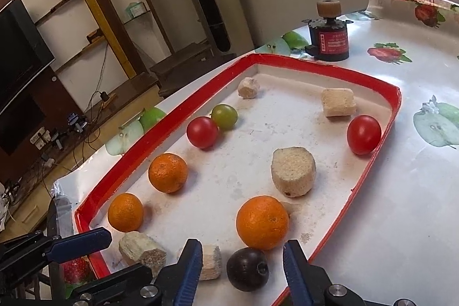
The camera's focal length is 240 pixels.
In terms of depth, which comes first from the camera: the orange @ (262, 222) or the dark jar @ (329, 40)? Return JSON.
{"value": "orange"}

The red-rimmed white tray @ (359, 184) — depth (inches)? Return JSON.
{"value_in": 5.7}

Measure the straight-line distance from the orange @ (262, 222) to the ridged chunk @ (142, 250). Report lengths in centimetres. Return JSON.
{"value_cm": 8.9}

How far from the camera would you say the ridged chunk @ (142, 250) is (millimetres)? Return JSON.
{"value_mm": 158}

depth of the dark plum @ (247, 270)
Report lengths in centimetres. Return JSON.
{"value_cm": 13.5}

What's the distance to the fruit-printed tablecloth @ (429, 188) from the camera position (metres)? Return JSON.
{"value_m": 0.151}

